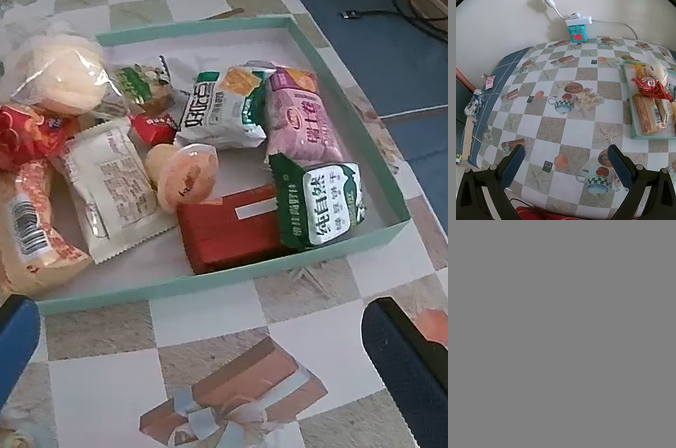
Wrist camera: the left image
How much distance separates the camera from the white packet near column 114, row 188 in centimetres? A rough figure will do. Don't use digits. twenty-four centimetres
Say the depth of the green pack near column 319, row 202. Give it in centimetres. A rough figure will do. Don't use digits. twenty centimetres
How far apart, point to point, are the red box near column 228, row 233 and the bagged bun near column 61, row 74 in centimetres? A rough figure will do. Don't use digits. fourteen centimetres
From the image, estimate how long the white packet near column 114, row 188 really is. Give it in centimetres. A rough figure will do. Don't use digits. eight centimetres
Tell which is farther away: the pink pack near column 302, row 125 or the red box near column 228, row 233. the pink pack
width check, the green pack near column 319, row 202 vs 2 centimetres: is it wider yes
